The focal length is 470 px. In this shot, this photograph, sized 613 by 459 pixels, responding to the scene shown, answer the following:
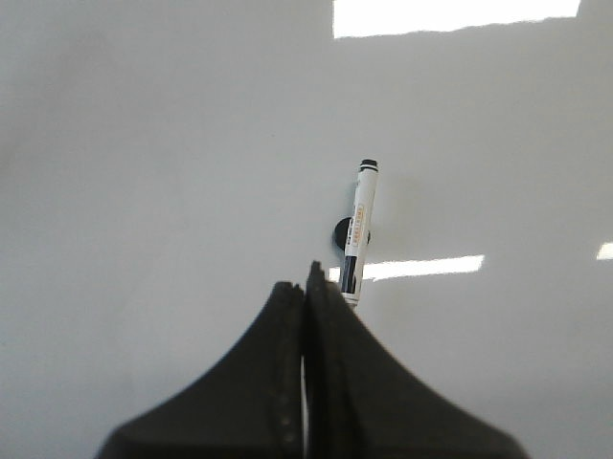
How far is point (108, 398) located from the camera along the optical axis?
1.157ft

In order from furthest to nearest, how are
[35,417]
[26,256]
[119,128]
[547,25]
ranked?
[547,25] → [119,128] → [26,256] → [35,417]

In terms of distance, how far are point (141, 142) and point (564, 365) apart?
15.11 inches

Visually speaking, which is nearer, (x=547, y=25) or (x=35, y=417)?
(x=35, y=417)

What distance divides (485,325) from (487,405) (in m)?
0.059

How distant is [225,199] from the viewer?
15.35 inches

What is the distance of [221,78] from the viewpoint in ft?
1.364

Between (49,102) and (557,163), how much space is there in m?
0.438

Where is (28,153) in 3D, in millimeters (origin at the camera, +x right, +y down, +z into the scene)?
(-234, -46, 397)

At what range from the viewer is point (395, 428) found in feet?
0.199

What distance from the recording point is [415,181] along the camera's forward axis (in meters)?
0.396

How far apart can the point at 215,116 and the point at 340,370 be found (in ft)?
1.166

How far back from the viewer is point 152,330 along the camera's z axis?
14.35 inches

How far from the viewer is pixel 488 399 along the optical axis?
14.06 inches

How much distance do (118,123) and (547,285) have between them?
37.9 centimetres

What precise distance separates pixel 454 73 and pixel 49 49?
1.184 feet

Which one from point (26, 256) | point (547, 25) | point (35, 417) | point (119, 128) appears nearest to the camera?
point (35, 417)

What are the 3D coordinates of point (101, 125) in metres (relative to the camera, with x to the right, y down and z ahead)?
(-0.176, -0.071, 0.404)

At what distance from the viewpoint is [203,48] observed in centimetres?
42.3

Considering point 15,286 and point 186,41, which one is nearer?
point 15,286

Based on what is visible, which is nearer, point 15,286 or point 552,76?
point 15,286

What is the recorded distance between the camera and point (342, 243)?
1.240ft

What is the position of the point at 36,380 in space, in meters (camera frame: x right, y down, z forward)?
(-0.203, 0.129, 0.355)
